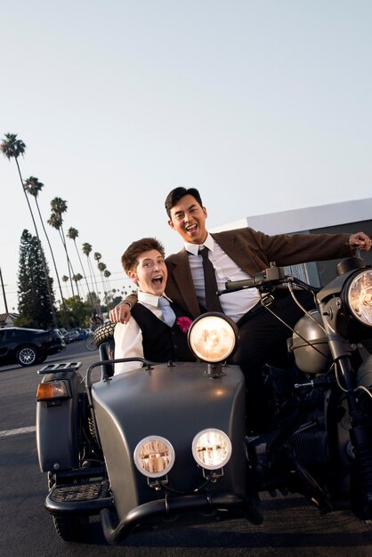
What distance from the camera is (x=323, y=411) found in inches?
119

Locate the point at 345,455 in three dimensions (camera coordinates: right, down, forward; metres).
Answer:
(0.71, 0.79, 2.80)

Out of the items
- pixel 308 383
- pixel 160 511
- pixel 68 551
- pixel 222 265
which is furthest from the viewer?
pixel 222 265

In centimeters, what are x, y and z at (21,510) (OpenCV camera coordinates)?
(-122, 172, 467)

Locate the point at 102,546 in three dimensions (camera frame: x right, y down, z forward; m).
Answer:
(-0.49, 1.58, 3.71)

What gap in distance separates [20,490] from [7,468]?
2.76 ft

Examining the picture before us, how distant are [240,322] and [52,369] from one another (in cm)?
129

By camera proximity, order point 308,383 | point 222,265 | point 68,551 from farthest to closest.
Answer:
1. point 222,265
2. point 68,551
3. point 308,383

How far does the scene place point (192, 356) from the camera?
12.3 feet

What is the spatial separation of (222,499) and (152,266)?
1.96 m

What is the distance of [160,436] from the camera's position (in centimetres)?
244

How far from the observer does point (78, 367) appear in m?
4.34

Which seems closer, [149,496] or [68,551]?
[149,496]

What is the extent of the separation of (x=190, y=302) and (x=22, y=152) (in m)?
60.0

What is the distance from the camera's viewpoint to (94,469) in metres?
3.51

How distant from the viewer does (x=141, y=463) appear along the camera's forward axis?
7.97 ft

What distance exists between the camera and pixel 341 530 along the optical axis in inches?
136

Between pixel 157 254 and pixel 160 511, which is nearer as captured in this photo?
pixel 160 511

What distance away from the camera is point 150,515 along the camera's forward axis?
2326 mm

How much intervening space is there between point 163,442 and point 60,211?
75.7 m

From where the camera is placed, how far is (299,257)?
4363 millimetres

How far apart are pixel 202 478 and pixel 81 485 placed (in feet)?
3.55

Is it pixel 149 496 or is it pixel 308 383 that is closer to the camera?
pixel 149 496
